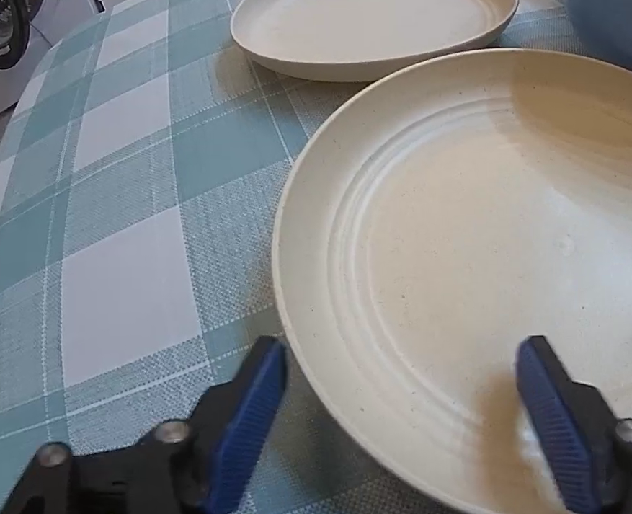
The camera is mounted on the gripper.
depth at the point at (207, 350) (centimeters): 16.7
distance between the large cream plate at (514, 239) and the checked tablecloth at (117, 182) (centimeters): 21.3
depth excess of the smaller cream plate at (370, 16) over the large cream plate at (514, 239) (centimeters): 13.4
the checked tablecloth at (117, 182) or the point at (432, 175) in front: point at (432, 175)
